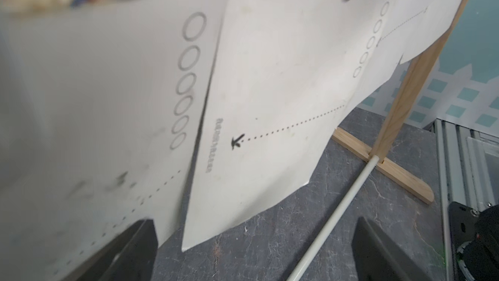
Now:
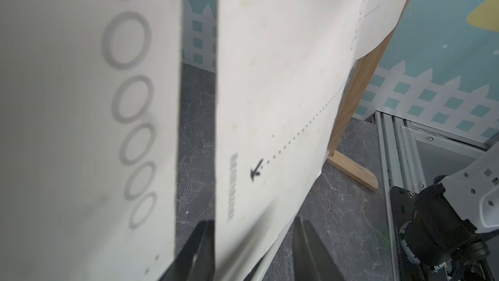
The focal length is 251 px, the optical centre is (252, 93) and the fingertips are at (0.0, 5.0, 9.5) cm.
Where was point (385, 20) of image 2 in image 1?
[433, 23]
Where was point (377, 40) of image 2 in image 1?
[425, 45]
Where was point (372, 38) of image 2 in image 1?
[418, 41]
